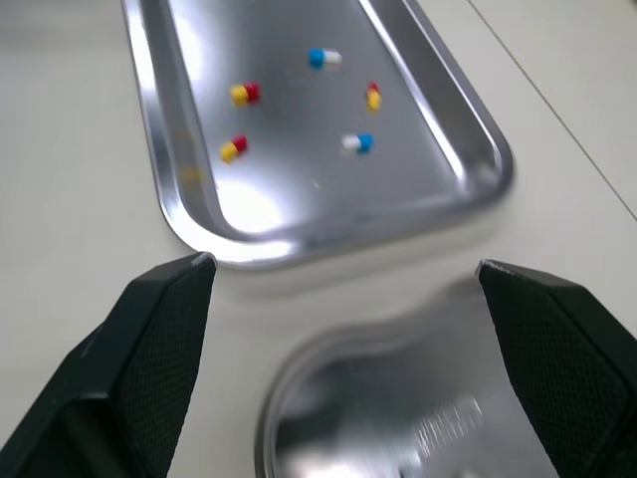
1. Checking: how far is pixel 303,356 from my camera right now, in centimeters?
16.8 cm
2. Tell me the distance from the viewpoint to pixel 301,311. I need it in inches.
7.4 in
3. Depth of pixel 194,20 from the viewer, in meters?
0.277 m
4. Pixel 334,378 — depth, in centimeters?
17.4 cm
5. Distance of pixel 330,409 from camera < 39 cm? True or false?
true
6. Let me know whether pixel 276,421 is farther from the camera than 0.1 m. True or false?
true
